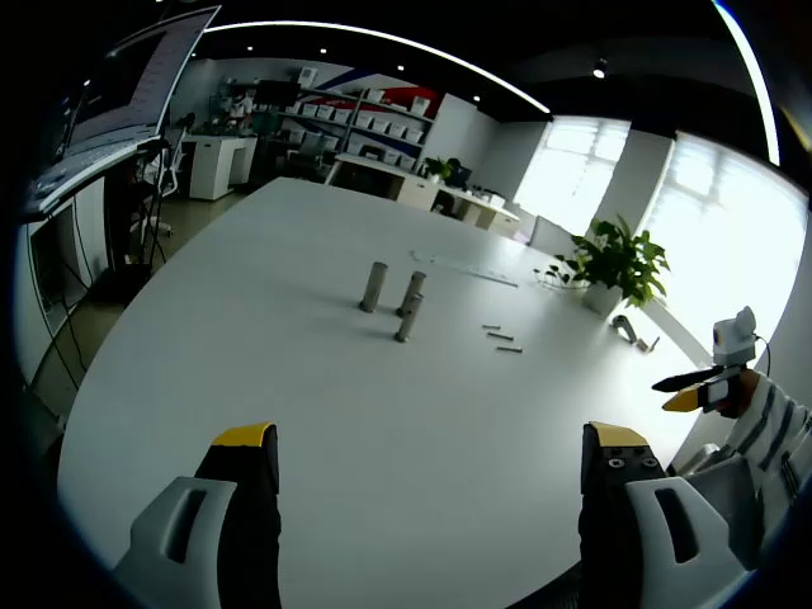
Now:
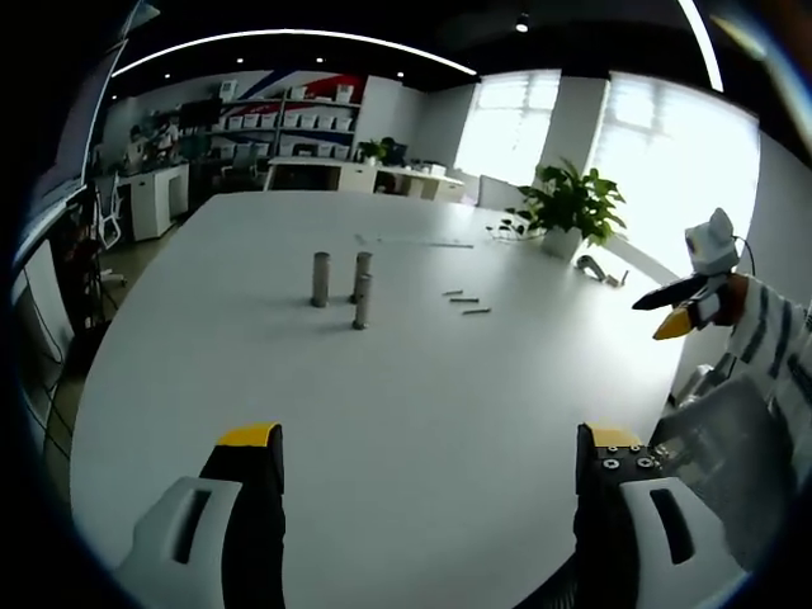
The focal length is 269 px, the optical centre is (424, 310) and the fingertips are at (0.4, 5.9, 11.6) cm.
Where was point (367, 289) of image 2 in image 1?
[416, 307]
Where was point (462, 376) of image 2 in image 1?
[486, 407]
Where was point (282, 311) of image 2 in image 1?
[327, 309]
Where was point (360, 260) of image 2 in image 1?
[415, 279]
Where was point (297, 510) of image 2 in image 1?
[299, 506]
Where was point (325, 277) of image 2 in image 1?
[379, 286]
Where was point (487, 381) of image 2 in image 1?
[508, 417]
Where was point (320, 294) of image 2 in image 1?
[370, 301]
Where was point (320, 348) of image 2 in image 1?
[355, 353]
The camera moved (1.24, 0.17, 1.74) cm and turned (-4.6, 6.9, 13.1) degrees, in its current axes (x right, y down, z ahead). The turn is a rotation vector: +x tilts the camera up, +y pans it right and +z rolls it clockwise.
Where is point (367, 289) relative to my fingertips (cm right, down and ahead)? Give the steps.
In image 1: (416, 307)
Lens distortion: small
Corrected for the turn = (416, 307) rotated by (4.6, -6.9, -13.1) degrees = (381, 291)
Disparity in x = 381 - 367 = 14 px
Pixels from centre = 381 - 424 = -43 px
Depth = (focal length * move right - pixels from centre * move ahead) / disparity = (269 * 1.24 - (-43) * 1.74) / 14 = (333.56 - (-74.82)) / 14 = 408.38 / 14 = 29.2 cm
Right of the camera: about -6.3 cm
Down from the camera: about -2.4 cm
From the fingertips = (right, down, depth) - fingertips = (-6.3, -2.4, 29.2) - (0.4, 5.9, 11.6) = (-6.7, -8.3, 17.6) cm
Is that point where the fingertips would close? no
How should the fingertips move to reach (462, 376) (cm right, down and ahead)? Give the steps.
In image 1: (486, 407)
Lens distortion: small
Corrected for the turn = (486, 407) rotated by (4.6, -6.9, -13.1) degrees = (469, 369)
Disparity in x = 469 - 462 = 7 px, too small to triangulate
Depth by eye: about 27.5 cm
Right of the camera: about 4.0 cm
Down from the camera: about 6.9 cm
From the fingertips = (right, down, depth) - fingertips = (4.0, 6.9, 27.5) - (0.4, 5.9, 11.6) = (3.6, 1.0, 15.9) cm
Is that point where the fingertips would close? no
